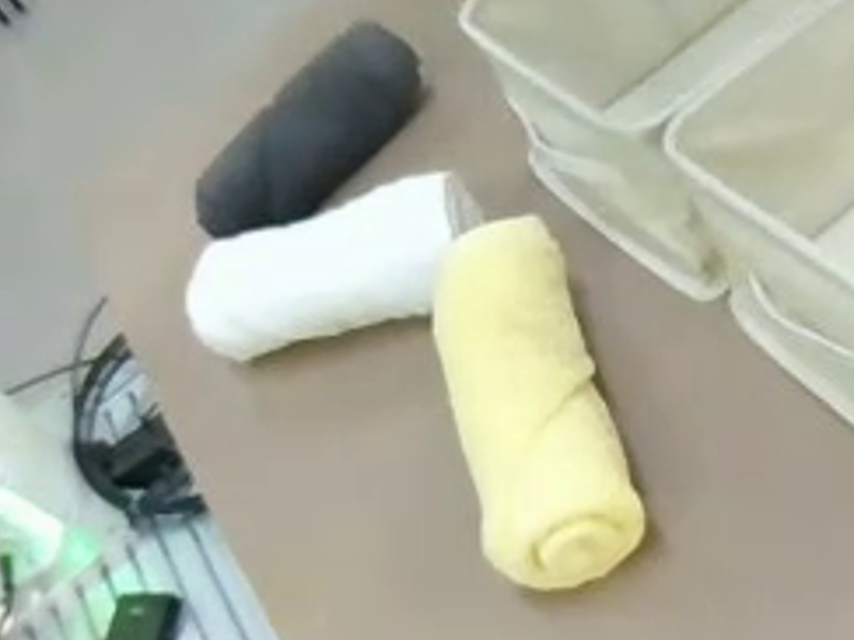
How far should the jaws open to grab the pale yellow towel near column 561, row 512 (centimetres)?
Just about 8.1 cm.
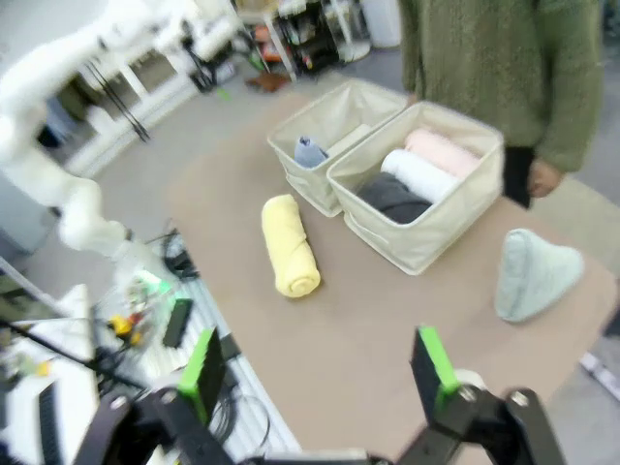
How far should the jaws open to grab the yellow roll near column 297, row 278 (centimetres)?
Just about 7.7 cm.
